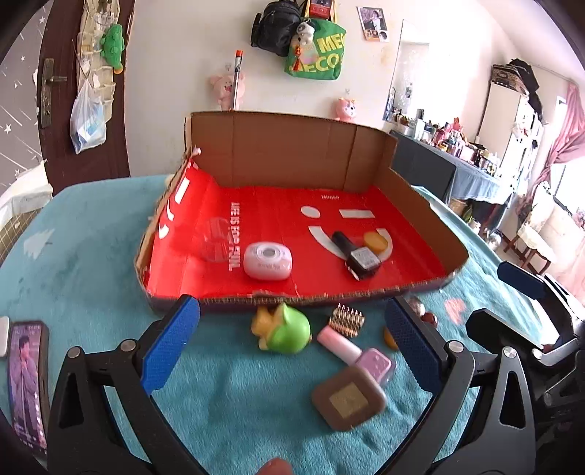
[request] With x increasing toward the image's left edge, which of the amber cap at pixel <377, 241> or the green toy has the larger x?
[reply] the green toy
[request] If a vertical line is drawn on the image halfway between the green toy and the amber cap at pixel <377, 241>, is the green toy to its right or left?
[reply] left
